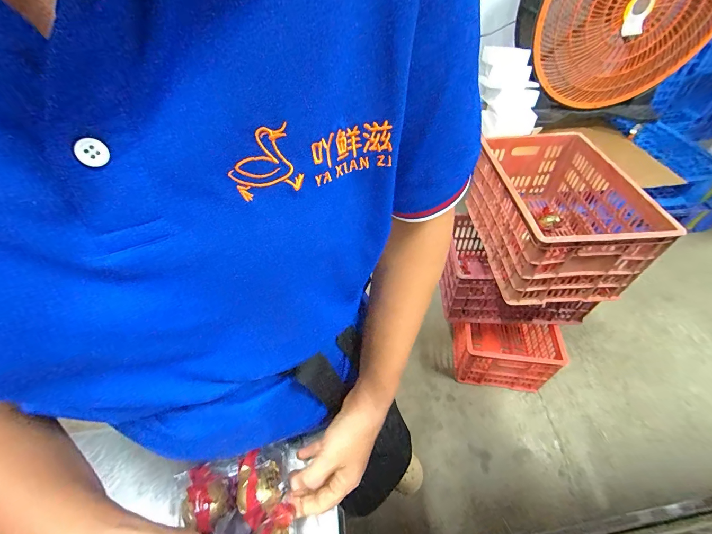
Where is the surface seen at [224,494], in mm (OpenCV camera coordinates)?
(-132, 228, 310)

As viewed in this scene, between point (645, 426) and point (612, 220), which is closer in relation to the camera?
point (612, 220)

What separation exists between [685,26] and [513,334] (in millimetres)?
1474

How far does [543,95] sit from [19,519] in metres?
2.04

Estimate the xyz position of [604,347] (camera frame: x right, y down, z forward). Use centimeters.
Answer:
(93.9, 30.5, 116.8)

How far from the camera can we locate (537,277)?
747mm

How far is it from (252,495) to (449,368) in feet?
3.27

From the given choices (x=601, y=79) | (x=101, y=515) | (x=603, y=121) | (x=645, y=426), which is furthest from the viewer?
(x=603, y=121)

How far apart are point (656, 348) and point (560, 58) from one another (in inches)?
52.16

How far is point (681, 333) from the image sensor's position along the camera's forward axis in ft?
3.85

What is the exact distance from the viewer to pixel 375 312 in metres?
0.32

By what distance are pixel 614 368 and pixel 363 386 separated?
4.053 feet

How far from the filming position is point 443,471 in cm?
96.8

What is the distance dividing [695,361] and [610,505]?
66.3 cm

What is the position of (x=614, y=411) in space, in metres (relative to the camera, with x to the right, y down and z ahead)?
(0.846, 0.474, 1.011)

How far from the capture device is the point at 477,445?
1.00 metres

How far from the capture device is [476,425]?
1048 mm

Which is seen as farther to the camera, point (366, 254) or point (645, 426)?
point (645, 426)

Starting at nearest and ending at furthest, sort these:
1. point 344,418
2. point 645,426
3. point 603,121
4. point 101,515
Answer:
point 101,515 → point 344,418 → point 645,426 → point 603,121

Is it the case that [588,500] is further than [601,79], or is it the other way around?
[601,79]

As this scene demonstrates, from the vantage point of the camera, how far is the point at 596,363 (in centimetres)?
114.5

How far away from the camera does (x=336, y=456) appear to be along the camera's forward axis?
30.3 centimetres

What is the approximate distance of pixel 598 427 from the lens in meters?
0.99
